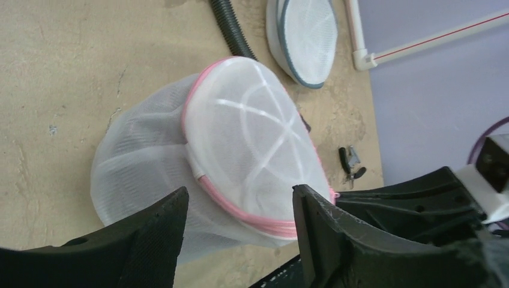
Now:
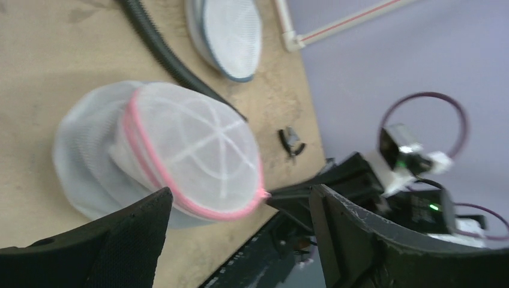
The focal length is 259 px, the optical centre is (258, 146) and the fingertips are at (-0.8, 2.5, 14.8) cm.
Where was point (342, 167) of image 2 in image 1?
[424, 179]
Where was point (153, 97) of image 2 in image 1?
[225, 75]
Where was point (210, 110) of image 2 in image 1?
[276, 100]
